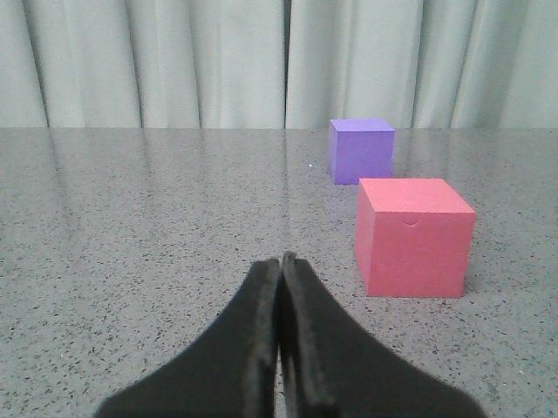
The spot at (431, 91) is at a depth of 700 mm.
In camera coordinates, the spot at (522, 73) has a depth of 700 mm.
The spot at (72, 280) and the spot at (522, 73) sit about 717 mm from each other.
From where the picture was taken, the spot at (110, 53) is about 677 mm away.
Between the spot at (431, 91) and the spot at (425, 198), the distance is 483 mm.
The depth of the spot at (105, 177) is 497 mm.
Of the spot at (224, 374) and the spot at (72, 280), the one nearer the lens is the spot at (224, 374).
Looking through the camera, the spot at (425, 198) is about 273 mm away.
